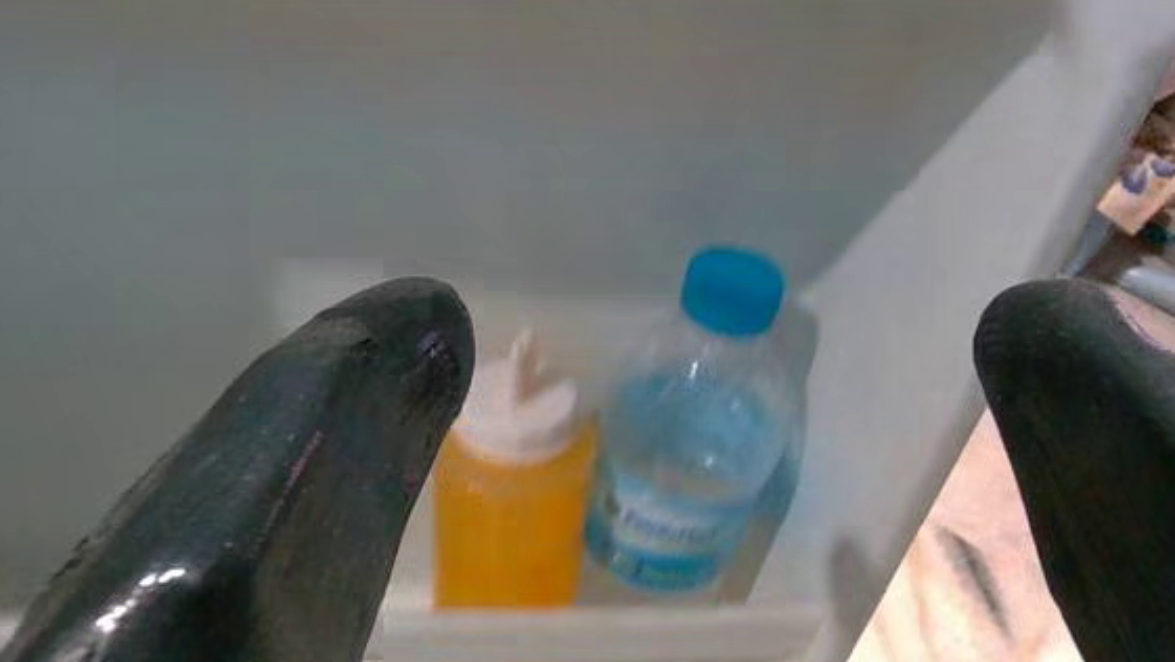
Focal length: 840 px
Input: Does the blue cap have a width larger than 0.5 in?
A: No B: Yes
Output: B: Yes
